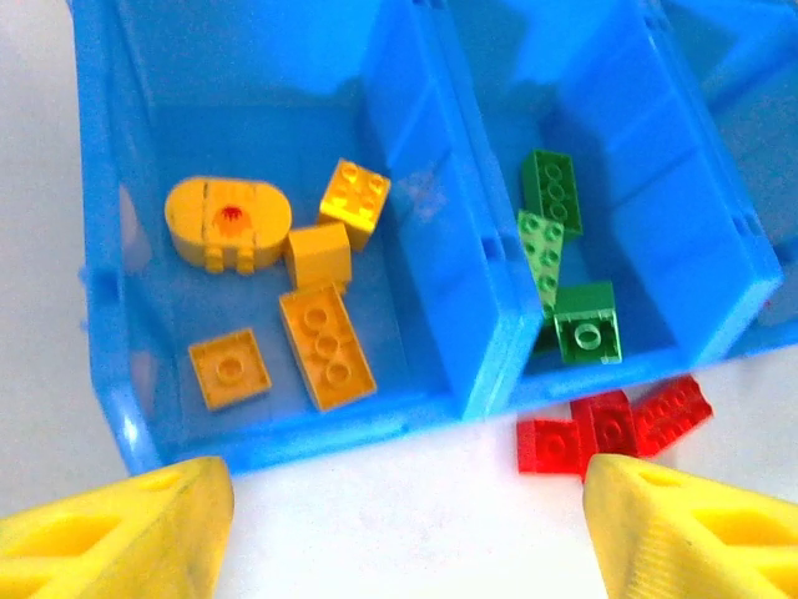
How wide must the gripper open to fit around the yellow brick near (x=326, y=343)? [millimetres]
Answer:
33 millimetres.
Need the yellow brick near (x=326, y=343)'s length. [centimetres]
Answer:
6.4 centimetres.
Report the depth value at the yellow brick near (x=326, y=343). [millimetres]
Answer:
258 millimetres.
